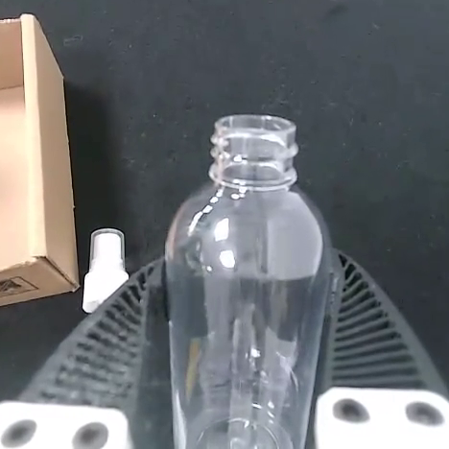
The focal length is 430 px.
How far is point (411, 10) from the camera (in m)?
0.33
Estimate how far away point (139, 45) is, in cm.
31.3
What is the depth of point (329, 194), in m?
0.26
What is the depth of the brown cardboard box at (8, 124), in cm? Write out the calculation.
Actual size ≈ 15.9 cm
Endpoints: (8, 20), (8, 303)
Size in the image = 303 - 20 = 283 px
Distance = focal length × actual size / size in the image = 430 × 15.9 / 283 = 24.2 cm
